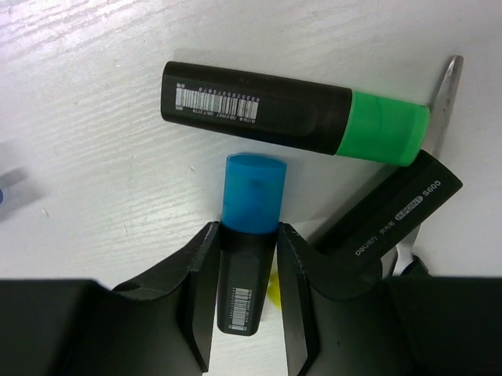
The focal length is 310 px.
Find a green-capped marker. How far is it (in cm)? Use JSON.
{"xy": [267, 106], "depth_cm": 11.7}
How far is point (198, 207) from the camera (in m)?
0.152
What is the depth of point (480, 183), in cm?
14.5
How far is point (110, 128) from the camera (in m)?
0.136
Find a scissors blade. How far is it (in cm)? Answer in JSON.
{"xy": [445, 97], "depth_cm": 12.9}
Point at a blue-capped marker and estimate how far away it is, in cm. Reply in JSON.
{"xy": [252, 190], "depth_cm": 12.8}
